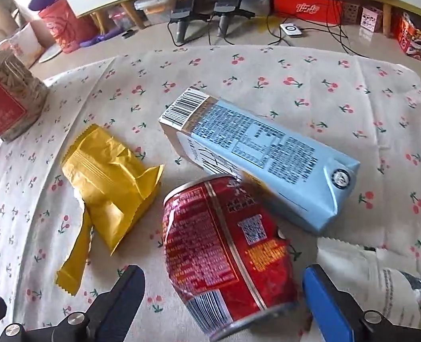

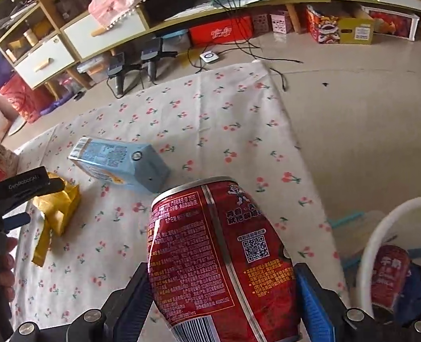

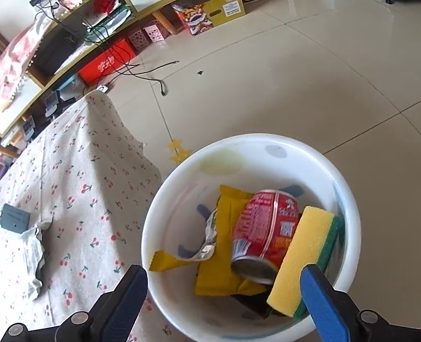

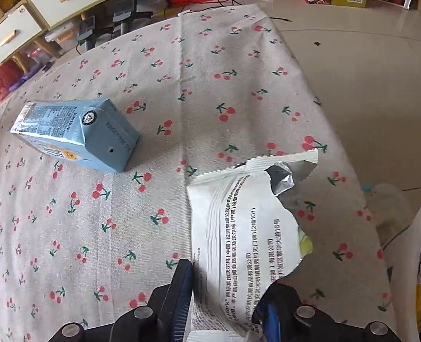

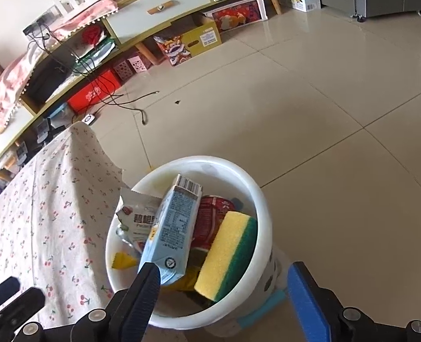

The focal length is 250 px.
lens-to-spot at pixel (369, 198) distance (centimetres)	48.2
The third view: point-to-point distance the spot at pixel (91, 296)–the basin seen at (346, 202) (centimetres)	24.2
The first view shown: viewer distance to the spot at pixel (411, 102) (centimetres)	18.0
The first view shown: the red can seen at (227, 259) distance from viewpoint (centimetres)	11.4
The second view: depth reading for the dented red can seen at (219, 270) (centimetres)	9.1
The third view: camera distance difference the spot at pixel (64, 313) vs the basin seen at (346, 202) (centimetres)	2.9
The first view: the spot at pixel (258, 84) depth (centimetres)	21.6
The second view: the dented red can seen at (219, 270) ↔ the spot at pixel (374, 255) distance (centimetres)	16.5
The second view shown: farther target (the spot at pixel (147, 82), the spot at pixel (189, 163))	spot at pixel (147, 82)
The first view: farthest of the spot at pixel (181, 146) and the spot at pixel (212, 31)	spot at pixel (212, 31)
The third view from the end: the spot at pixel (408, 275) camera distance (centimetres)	33.5
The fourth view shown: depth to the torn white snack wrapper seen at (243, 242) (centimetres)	9.3
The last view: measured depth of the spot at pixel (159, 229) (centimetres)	23.2
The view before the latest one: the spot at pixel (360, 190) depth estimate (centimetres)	13.7
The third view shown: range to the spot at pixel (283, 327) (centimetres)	14.7
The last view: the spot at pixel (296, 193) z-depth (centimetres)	55.1
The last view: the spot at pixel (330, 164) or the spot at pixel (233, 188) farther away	spot at pixel (330, 164)
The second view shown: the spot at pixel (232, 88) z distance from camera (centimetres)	31.7
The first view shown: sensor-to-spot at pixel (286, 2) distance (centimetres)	79.2
